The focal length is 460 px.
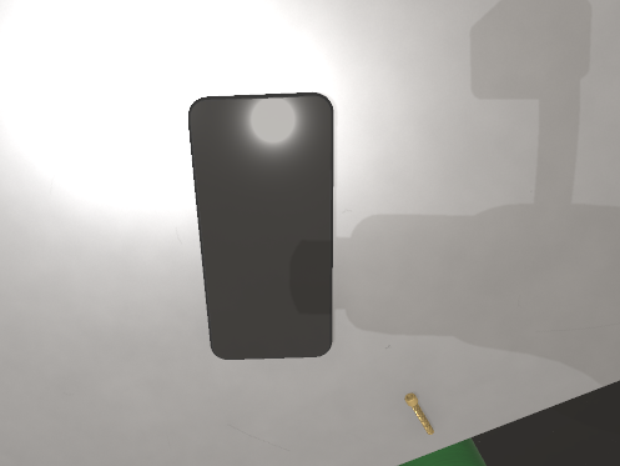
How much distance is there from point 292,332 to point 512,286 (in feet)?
0.449

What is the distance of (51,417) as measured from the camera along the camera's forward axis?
0.297 meters

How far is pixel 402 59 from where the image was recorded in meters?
0.245

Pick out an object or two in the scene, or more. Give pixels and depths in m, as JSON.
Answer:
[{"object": "phone", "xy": [265, 221], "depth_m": 0.257}, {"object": "bolt", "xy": [418, 411], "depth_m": 0.307}]

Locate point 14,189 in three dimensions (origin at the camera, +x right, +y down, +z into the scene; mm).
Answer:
(-167, -25, 249)

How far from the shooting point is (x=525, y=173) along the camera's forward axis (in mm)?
268

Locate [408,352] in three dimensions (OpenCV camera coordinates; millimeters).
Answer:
(63, 78, 299)

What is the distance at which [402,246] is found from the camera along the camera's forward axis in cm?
27.6

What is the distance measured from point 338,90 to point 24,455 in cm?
32.4

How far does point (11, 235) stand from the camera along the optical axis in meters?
0.257

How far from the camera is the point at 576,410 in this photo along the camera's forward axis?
1341 millimetres

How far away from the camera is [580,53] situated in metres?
0.251

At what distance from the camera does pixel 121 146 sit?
0.809 feet
